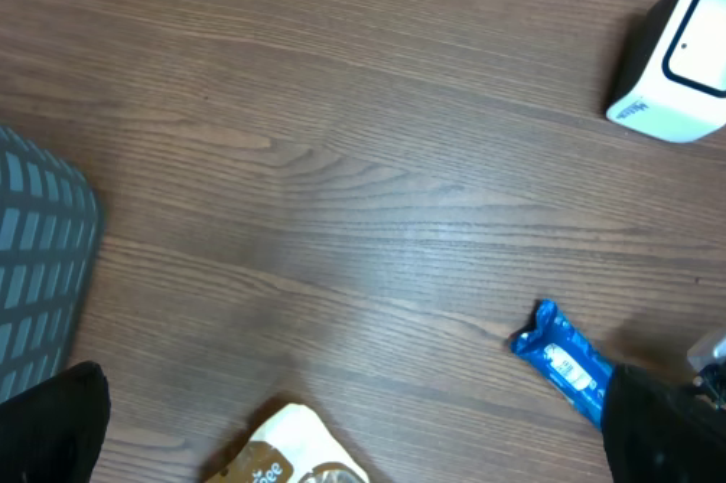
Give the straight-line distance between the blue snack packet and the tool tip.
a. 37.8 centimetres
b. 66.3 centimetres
a
